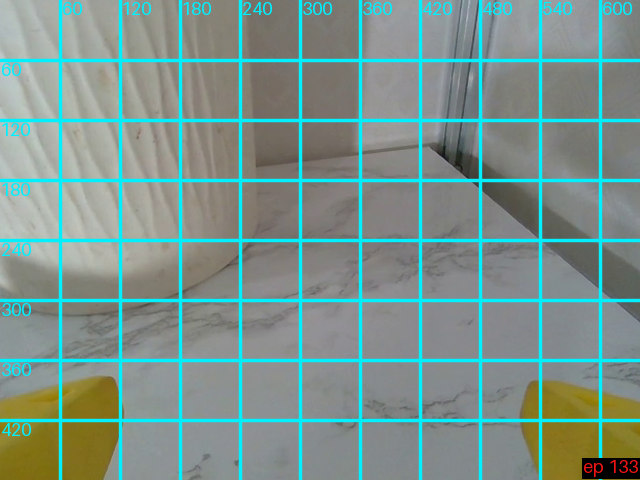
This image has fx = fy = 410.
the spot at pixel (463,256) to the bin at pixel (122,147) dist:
25 cm
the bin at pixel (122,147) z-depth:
22 cm
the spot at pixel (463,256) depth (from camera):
32 cm
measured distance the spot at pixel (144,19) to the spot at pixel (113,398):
18 cm
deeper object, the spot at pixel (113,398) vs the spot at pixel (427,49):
the spot at pixel (427,49)
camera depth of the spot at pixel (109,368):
24 cm
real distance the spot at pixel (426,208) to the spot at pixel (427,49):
20 cm
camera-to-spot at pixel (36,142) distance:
20 cm
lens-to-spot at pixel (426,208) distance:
39 cm
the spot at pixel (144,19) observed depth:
20 cm
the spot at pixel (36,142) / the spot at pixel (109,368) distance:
13 cm
